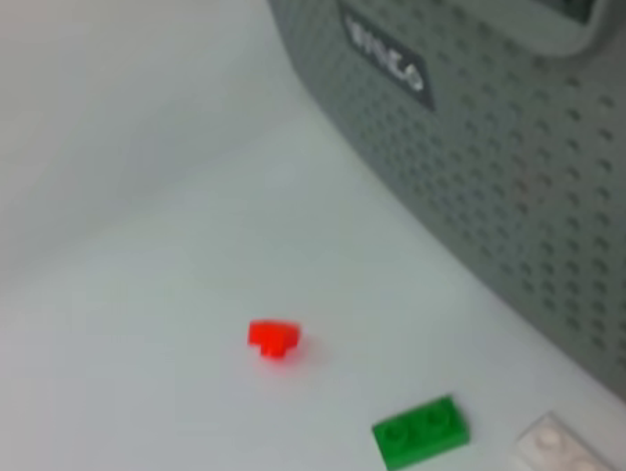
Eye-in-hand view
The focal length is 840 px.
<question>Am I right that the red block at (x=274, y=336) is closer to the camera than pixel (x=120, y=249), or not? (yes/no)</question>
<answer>Yes.</answer>
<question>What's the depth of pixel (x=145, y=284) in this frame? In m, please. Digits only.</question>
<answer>0.386</answer>
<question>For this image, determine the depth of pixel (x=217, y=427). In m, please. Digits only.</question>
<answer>0.330</answer>
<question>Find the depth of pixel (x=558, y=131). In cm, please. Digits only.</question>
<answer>21.4</answer>
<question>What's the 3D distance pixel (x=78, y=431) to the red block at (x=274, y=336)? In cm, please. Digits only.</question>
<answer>9.3</answer>
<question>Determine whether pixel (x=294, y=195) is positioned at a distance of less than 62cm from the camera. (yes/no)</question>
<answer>Yes.</answer>
